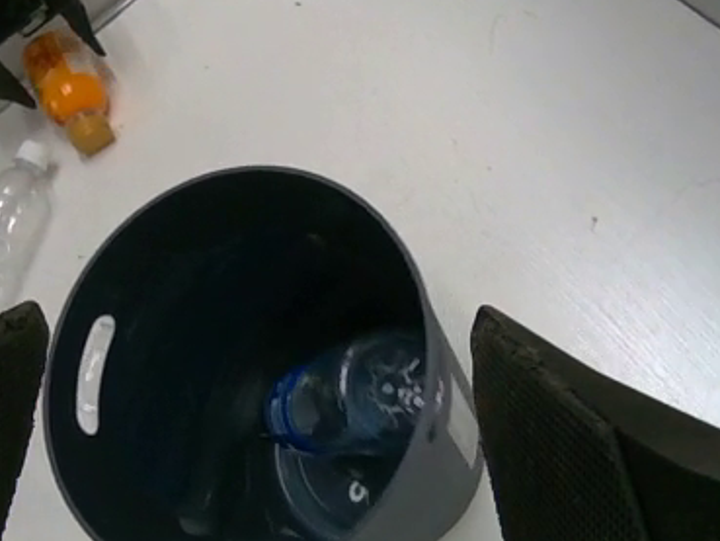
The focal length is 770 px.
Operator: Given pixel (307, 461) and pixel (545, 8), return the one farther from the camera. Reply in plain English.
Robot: Pixel (545, 8) is farther.
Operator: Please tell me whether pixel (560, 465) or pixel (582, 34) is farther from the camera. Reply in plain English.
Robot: Pixel (582, 34) is more distant.
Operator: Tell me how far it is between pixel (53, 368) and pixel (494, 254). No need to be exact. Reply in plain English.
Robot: I'd say 0.33 metres.
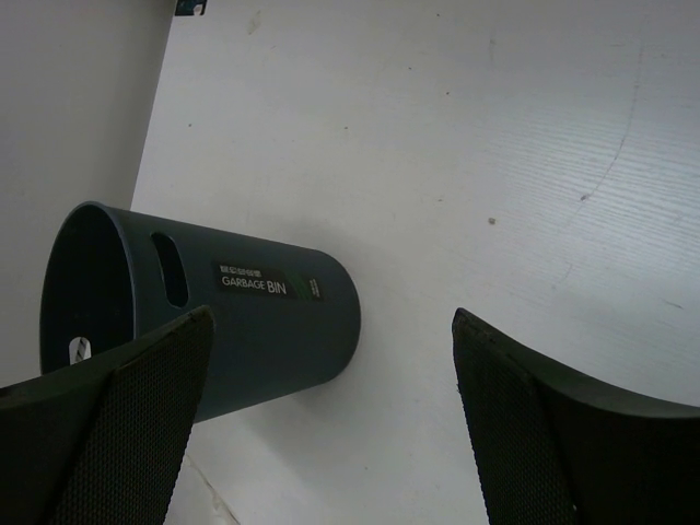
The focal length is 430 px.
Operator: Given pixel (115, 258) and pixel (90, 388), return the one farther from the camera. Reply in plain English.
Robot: Pixel (115, 258) is farther.
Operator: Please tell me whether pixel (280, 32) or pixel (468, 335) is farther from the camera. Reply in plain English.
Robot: Pixel (280, 32) is more distant.
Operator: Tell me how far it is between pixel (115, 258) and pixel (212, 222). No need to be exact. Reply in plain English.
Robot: I'd say 0.25 metres.
